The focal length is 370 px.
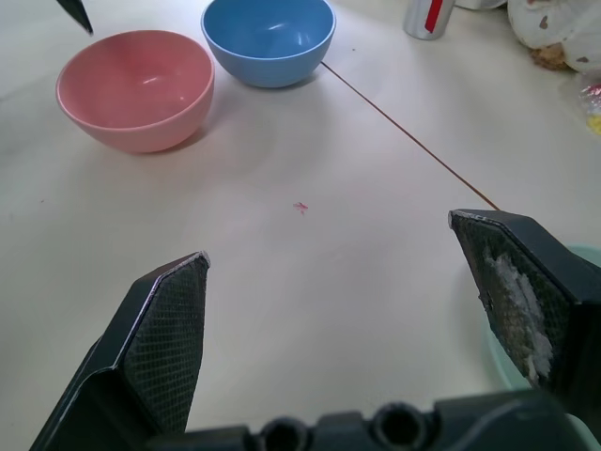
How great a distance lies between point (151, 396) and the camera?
65 mm

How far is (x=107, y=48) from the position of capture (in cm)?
33.5

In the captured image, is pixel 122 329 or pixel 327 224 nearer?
pixel 122 329

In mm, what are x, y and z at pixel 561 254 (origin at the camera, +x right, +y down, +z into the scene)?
(47, 5, 65)

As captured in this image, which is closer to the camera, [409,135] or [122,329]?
[122,329]

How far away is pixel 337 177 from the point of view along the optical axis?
32.9 centimetres

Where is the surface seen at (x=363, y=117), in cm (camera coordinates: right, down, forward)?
(6.9, -10.8, 37.3)

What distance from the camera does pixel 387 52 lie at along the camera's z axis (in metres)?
0.417

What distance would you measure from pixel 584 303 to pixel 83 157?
37.0 cm

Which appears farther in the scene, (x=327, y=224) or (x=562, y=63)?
(x=562, y=63)

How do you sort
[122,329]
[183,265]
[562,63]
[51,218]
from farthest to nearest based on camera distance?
[562,63]
[51,218]
[183,265]
[122,329]

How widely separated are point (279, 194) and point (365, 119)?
0.129 metres

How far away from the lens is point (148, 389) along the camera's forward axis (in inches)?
2.54

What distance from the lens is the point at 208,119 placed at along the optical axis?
1.173 feet

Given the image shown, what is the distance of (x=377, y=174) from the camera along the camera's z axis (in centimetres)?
33.3

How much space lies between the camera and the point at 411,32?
44.3 centimetres

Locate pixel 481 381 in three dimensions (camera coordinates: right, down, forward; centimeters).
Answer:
(12.2, 10.2, 24.1)

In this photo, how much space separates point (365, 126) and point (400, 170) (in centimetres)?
6.3

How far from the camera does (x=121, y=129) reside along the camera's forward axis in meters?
0.278

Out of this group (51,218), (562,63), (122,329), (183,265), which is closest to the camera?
(122,329)

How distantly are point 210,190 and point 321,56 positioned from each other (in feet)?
0.583

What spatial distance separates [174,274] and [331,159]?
275 millimetres

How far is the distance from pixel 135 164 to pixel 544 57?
0.449 metres
